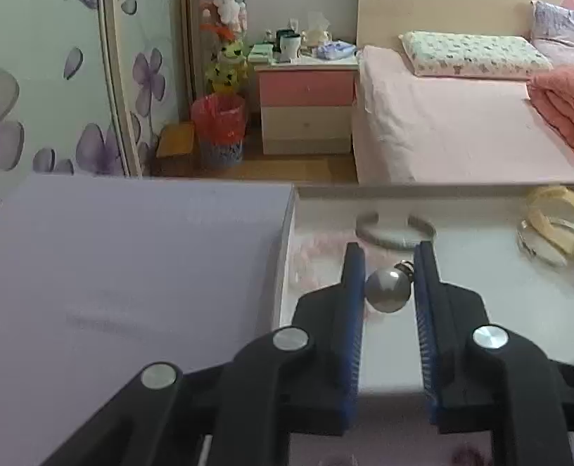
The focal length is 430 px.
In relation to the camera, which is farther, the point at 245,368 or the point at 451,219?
the point at 451,219

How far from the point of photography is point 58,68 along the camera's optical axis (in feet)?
3.445

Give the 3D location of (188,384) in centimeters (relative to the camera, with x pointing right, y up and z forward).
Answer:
(-2.0, -3.0, 8.1)

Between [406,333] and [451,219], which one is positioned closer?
[406,333]

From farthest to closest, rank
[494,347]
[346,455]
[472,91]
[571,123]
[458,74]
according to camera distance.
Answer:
[458,74] > [472,91] > [571,123] > [346,455] > [494,347]

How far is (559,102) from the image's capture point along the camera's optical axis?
122.9 cm

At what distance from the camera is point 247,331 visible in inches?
11.54

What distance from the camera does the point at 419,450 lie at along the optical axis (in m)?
0.210

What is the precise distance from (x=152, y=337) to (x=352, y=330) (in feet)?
0.767

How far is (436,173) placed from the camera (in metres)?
1.045

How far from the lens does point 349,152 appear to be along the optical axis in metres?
2.036

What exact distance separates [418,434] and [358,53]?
1972 millimetres

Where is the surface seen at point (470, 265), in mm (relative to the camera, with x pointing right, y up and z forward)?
(145, -29, 324)

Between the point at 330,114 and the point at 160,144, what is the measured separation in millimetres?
784

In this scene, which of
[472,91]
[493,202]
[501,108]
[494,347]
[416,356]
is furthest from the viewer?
[472,91]

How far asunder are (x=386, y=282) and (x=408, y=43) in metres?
1.926

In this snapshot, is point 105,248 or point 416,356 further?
point 105,248

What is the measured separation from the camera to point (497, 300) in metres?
0.291

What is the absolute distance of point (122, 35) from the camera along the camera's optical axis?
1361 millimetres

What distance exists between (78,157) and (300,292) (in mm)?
1160

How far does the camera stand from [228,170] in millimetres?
1973

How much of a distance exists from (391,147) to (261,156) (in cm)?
98.9

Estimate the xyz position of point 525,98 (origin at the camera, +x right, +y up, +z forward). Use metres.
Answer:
(0.919, 0.509, 1.439)
